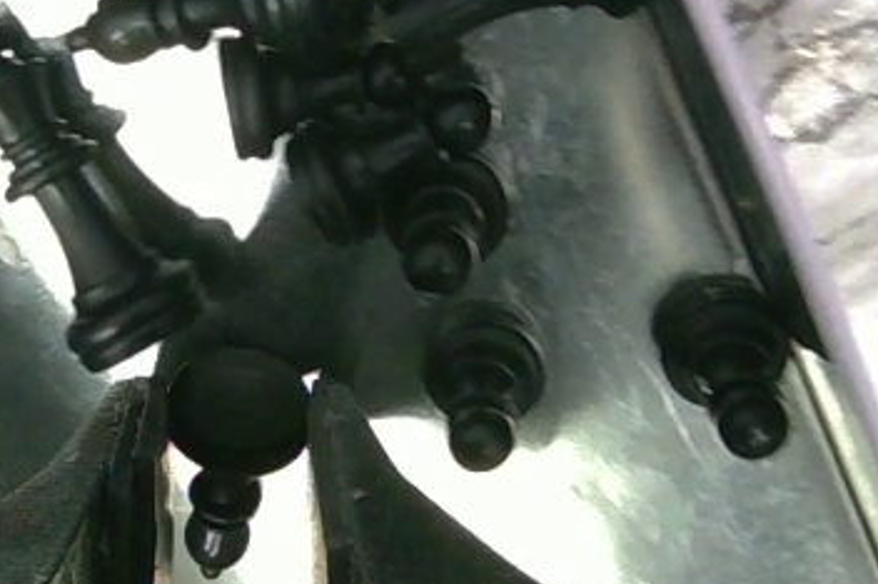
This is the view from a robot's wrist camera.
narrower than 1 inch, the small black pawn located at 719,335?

Yes

